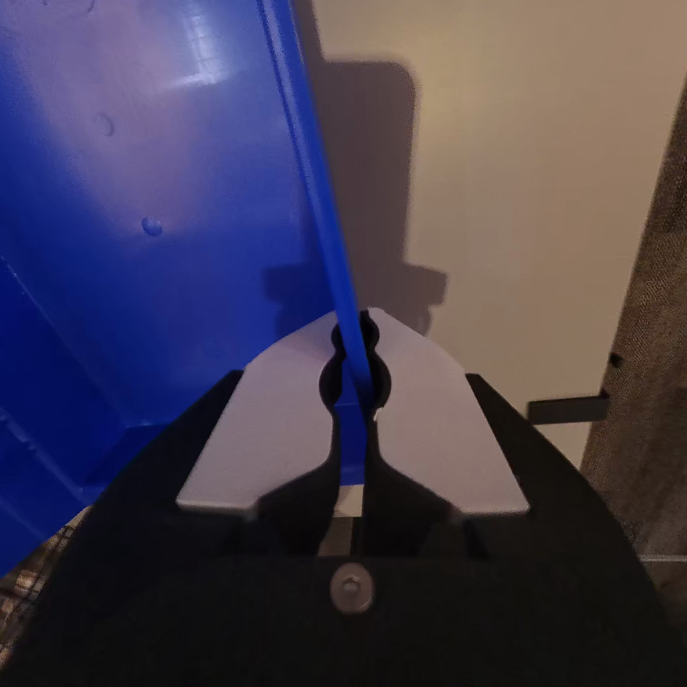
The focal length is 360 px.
For pixel (576, 312) and pixel (276, 368), which is farther from the camera? Answer in a sentence. Between pixel (576, 312) and pixel (276, 368), the one lying at greater depth is pixel (576, 312).
Compute the depth of pixel (127, 441) in camera coordinates. Answer in a sentence. The depth of pixel (127, 441) is 9.7 in.
Tell me the distance from the camera to pixel (490, 278). Answer in a sentence. Looking through the camera, pixel (490, 278) is about 7.2 in away.
Is pixel (146, 101) or is pixel (674, 549) the farther one from the camera? Answer in a sentence. In this photo, of pixel (146, 101) and pixel (674, 549), the more distant one is pixel (674, 549).
what is distance of pixel (346, 339) to the camera
Answer in a sentence. The distance between the lens and pixel (346, 339) is 3.8 in.
